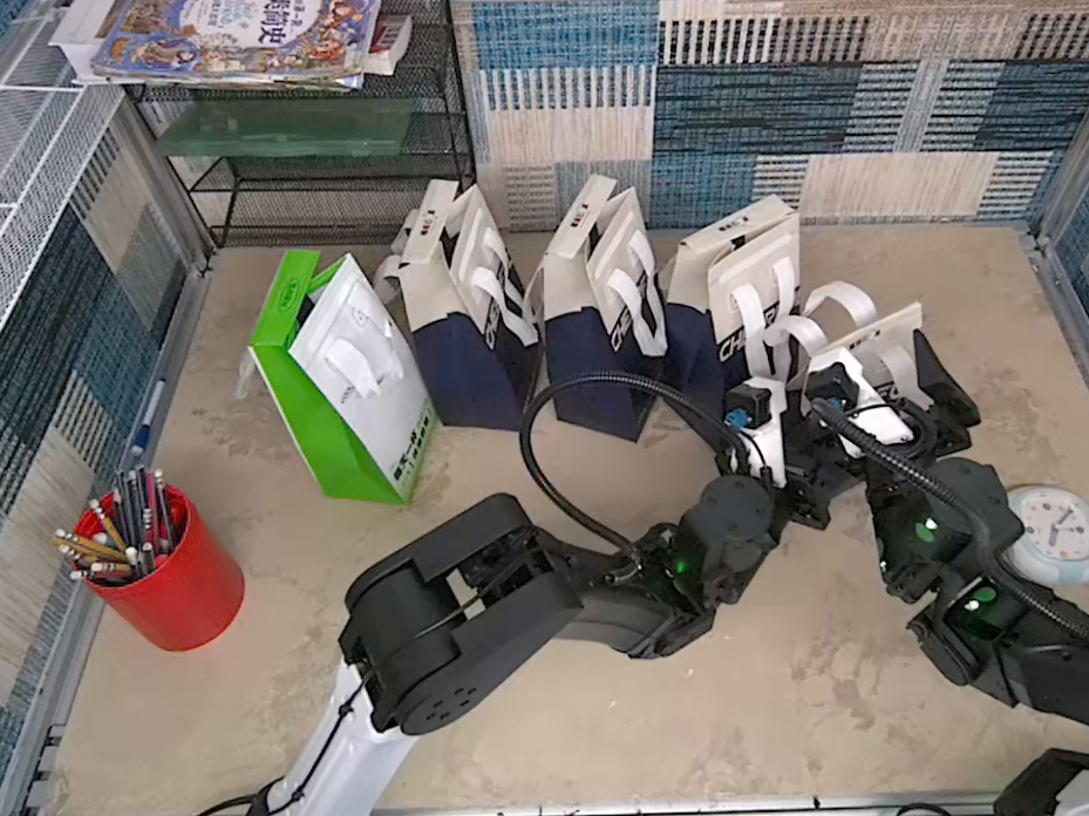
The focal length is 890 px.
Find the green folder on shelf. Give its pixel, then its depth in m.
(250, 127), 1.003 m
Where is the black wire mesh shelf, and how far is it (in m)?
(254, 164), 1.159 m
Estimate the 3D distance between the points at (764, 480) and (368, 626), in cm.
33.4
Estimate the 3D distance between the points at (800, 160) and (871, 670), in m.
0.647
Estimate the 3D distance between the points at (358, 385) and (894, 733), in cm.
59.5
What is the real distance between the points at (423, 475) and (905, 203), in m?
0.762
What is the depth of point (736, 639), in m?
0.882
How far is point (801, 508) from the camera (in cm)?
79.1
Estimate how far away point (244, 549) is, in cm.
96.4
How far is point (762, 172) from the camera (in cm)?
121.0
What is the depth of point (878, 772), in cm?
80.8
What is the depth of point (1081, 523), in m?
0.928
